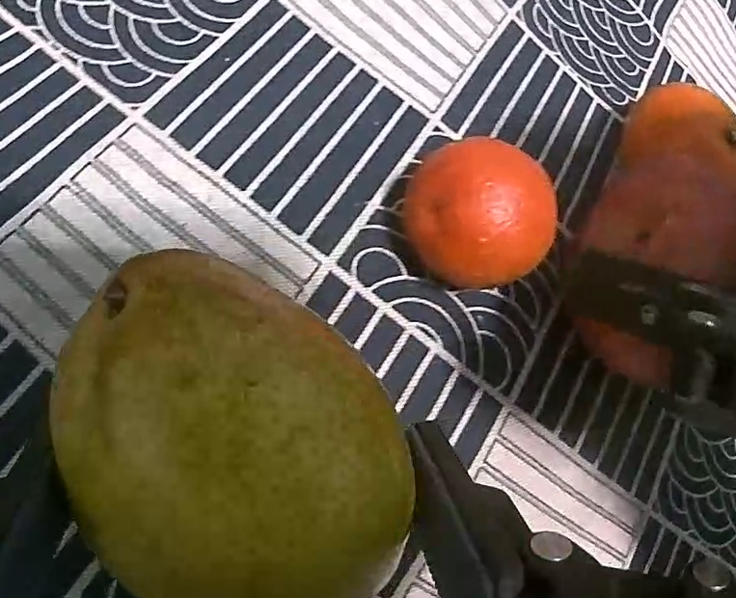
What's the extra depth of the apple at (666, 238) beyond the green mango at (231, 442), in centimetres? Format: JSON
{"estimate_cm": 7.7}
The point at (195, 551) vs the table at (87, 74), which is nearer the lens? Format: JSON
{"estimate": "point at (195, 551)"}
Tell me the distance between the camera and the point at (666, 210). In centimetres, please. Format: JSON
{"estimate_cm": 16.0}
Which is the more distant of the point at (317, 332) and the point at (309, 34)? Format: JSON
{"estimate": "point at (309, 34)"}
